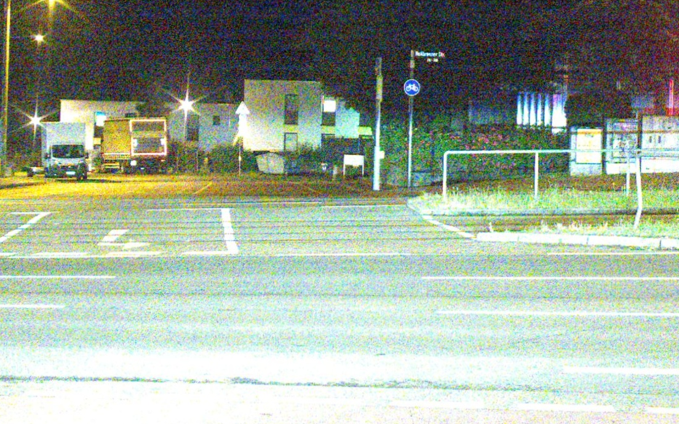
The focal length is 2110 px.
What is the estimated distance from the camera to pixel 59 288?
19069 millimetres

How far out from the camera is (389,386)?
1267 centimetres

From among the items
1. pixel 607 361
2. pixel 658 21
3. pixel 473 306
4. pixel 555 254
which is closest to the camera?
pixel 607 361

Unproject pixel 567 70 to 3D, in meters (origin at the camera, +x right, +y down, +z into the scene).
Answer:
(6.39, -3.95, 59.04)

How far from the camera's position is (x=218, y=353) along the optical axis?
46.4 feet

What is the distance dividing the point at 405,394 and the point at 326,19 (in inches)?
2667

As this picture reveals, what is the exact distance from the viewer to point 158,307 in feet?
56.8

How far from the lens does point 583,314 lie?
17298 mm

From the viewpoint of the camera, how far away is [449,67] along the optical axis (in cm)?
5864

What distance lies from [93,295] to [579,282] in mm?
4711

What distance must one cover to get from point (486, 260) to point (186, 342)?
8.44 m

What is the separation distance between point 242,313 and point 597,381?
4.49 metres

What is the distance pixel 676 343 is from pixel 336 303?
352cm

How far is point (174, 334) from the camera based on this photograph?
15.3 meters

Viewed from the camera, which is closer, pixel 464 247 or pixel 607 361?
pixel 607 361

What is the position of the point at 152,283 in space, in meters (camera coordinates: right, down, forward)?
(-1.77, 0.67, 19.94)

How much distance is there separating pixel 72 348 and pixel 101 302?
3494 mm

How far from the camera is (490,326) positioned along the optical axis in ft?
53.0

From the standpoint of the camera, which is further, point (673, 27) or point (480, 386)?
point (673, 27)

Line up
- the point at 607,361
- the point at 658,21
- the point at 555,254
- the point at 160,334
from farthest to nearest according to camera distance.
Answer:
the point at 658,21, the point at 555,254, the point at 160,334, the point at 607,361

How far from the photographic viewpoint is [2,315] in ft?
54.5

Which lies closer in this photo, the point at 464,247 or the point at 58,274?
the point at 58,274

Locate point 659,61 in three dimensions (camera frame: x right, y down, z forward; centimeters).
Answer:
(776, -364, 5101)
